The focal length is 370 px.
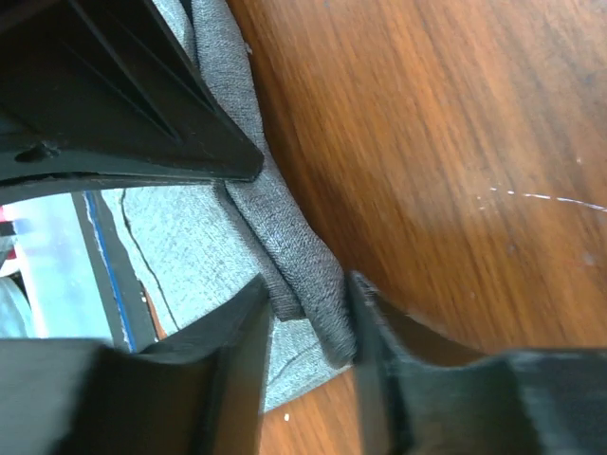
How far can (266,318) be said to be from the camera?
0.413 ft

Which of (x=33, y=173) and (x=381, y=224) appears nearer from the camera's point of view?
(x=33, y=173)

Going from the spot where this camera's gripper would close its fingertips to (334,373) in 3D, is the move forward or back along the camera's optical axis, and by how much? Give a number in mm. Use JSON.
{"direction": "forward", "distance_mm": 34}

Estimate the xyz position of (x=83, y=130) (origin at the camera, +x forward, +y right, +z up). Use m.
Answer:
(0.106, -0.065, 0.030)

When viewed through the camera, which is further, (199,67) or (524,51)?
(199,67)

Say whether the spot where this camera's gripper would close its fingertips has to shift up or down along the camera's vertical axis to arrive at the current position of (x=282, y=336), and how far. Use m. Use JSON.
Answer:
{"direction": "down", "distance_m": 0.035}

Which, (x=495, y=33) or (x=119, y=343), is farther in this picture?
(x=119, y=343)

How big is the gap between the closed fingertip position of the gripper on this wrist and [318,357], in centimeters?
5.3

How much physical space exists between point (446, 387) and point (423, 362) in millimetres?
18

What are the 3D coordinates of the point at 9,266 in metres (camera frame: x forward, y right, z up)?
(0.858, -0.701, -0.078)

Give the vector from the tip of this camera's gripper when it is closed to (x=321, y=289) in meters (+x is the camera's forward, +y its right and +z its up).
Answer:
(-0.010, 0.005, -0.003)

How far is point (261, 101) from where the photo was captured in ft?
0.630

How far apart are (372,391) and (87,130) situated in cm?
10.7

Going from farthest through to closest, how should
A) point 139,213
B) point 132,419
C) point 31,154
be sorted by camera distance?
point 139,213 > point 31,154 > point 132,419

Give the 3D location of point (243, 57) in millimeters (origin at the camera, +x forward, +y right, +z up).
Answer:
(182, -33, 87)

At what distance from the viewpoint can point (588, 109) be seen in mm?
103

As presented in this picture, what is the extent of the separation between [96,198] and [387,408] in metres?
0.389

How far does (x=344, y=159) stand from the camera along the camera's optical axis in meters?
0.163

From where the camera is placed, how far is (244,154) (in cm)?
14.7

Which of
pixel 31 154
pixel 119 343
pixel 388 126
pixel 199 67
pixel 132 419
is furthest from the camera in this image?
pixel 119 343

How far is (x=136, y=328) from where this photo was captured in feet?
1.213

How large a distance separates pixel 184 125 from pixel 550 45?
11.7cm

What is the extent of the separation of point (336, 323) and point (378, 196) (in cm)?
5.5

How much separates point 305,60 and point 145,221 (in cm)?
16.4

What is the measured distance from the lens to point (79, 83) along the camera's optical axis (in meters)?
0.109

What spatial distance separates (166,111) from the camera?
12.7 cm

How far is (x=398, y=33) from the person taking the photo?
136 millimetres
